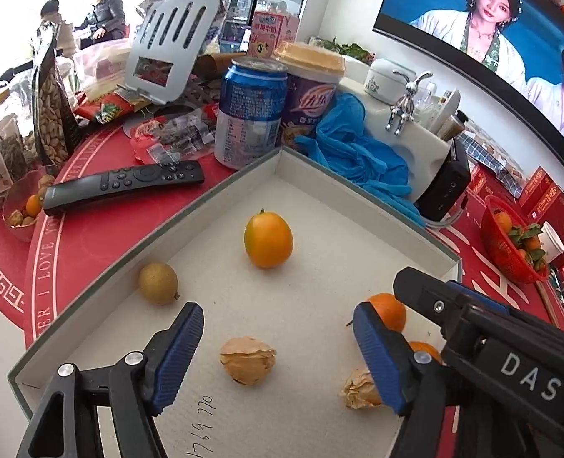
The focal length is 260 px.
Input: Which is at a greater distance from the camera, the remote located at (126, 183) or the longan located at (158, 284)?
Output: The remote
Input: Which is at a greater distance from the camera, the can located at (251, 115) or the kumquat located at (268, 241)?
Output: The can
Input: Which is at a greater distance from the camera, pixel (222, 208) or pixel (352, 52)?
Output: Pixel (352, 52)
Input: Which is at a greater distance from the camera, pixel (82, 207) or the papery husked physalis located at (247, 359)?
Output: Pixel (82, 207)
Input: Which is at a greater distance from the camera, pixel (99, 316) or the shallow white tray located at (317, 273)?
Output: The shallow white tray located at (317, 273)
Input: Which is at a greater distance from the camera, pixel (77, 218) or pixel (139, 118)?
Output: Pixel (139, 118)
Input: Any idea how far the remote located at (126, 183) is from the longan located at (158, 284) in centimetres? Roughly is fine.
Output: 11cm
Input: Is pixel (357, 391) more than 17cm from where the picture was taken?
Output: No
